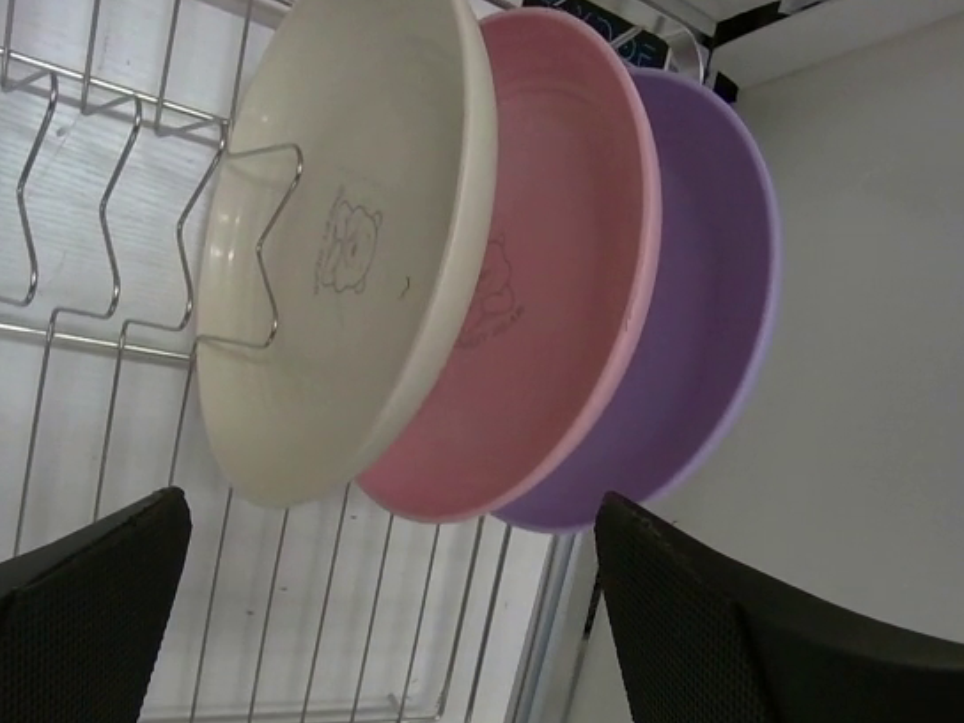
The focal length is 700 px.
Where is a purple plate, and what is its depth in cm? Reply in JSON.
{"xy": [691, 373], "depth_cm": 25.1}
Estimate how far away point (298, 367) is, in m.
0.268
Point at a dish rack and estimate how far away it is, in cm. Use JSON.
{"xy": [360, 660], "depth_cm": 42.1}
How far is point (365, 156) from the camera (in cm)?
25.2
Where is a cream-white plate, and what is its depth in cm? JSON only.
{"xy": [373, 80], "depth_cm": 24.5}
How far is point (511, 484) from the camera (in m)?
0.234
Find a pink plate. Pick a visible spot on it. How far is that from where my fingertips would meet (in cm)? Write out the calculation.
Where the fingertips would meet: at (389, 504), depth ≈ 14.9 cm
Pink plate: at (534, 371), depth ≈ 25.3 cm
Ahead = object depth - fingertip depth = 25.3 - 14.9 = 10.4 cm
Right of the fingertips ≈ 4.8 cm
Down from the fingertips ≈ -3.7 cm
Total distance = sqrt(ahead^2 + right^2 + down^2) = sqrt(10.4^2 + 4.8^2 + (-3.7)^2) = 12.0 cm
